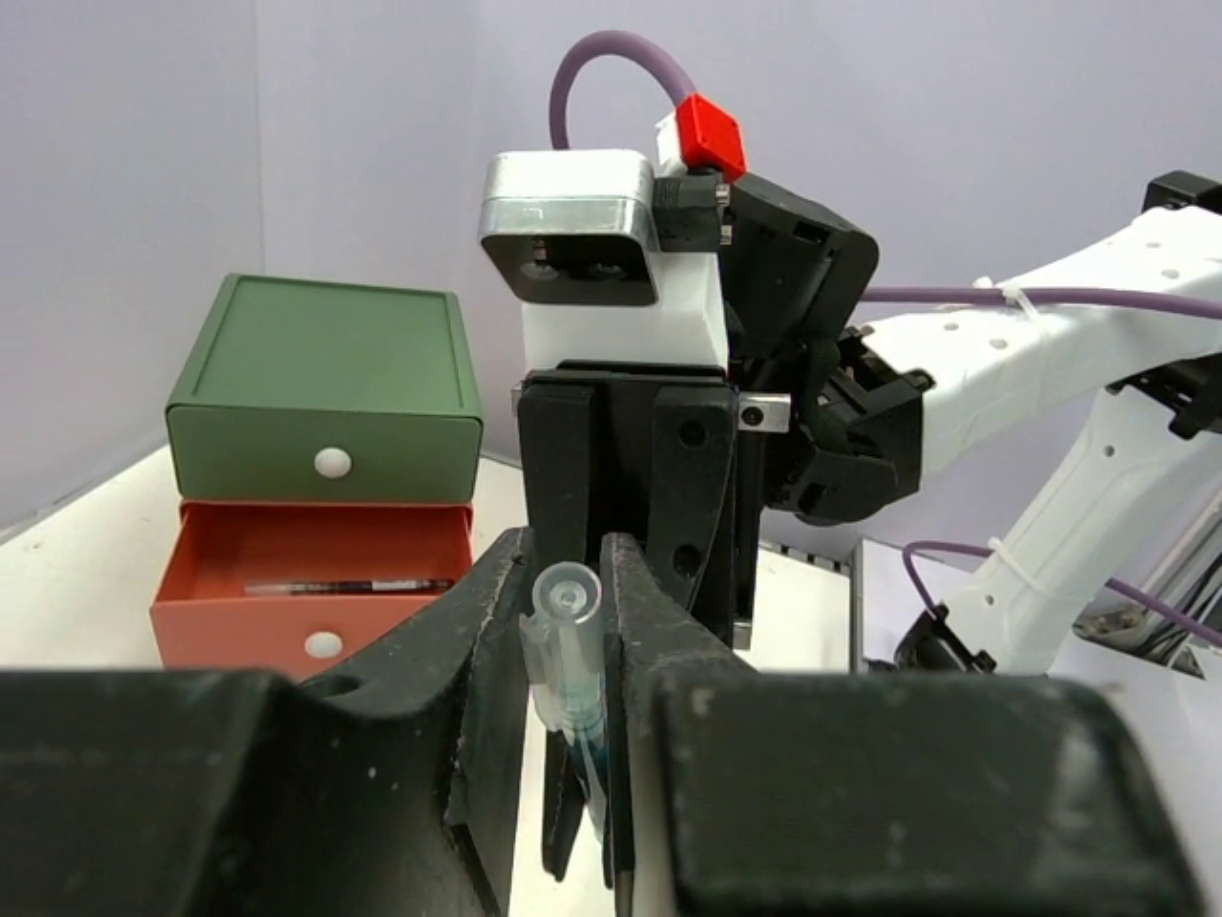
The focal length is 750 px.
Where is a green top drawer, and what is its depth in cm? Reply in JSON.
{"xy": [319, 392], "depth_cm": 46.7}
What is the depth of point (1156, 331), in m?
0.343
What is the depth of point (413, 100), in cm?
73.7
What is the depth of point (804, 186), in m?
0.671
